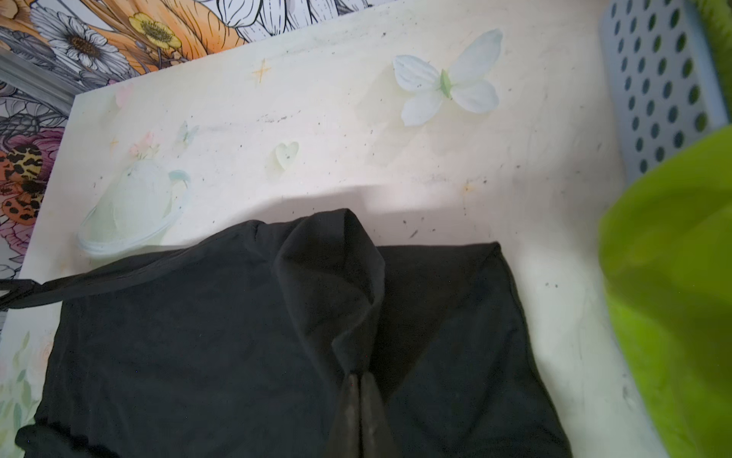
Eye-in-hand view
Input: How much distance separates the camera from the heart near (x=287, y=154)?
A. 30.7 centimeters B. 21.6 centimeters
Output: A
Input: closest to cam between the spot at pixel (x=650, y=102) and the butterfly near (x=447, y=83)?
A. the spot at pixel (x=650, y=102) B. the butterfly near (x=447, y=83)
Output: A
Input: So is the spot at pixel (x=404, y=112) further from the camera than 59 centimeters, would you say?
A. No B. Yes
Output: A
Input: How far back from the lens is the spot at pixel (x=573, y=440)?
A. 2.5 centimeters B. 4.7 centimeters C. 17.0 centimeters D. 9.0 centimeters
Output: C
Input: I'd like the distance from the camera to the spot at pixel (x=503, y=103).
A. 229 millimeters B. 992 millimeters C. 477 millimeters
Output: A
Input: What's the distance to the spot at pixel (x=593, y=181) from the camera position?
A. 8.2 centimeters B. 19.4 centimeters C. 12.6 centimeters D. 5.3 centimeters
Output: B
